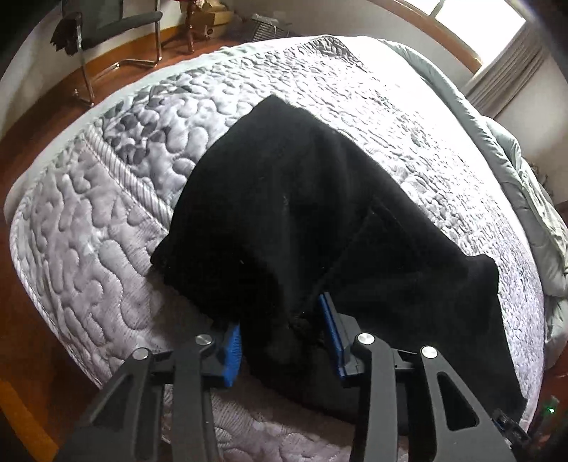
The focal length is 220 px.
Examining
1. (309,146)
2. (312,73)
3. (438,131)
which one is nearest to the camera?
(309,146)

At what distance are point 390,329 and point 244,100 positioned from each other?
260mm

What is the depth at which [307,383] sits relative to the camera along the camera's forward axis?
0.11m

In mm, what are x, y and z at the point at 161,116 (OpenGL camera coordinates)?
(-116, 119, -158)

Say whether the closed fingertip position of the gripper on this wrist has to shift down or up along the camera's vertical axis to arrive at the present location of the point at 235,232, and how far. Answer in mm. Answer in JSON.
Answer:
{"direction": "up", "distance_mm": 38}

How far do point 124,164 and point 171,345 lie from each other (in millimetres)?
145

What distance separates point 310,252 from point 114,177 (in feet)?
0.53

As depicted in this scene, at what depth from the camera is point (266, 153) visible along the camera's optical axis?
10.8cm

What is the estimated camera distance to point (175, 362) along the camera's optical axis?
6.0 centimetres

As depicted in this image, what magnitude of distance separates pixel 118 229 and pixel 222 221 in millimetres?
93

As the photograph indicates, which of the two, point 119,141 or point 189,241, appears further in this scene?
point 119,141

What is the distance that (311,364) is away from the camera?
0.381 ft

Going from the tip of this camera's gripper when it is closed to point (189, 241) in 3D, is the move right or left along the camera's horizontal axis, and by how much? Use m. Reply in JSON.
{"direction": "left", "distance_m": 0.047}

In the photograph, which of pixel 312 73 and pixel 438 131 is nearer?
pixel 312 73

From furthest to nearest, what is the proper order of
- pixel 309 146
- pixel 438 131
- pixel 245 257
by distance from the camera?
1. pixel 438 131
2. pixel 309 146
3. pixel 245 257

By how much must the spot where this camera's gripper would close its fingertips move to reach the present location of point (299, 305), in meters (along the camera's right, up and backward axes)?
(0.010, -0.004, 0.003)

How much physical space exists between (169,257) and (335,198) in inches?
4.04

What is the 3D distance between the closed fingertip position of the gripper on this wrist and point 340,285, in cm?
3.9

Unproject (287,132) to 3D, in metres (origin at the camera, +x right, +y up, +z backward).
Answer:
(0.002, 0.066, -0.120)

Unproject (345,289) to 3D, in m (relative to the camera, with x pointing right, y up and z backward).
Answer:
(0.042, -0.032, -0.140)

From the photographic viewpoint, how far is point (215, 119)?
174 mm

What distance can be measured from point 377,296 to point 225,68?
329 mm

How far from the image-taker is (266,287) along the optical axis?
0.328 feet

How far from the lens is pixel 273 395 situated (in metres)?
0.11

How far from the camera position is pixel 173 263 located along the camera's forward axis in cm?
10.8

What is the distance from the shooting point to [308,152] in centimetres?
12.4

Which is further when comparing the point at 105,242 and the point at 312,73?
the point at 312,73
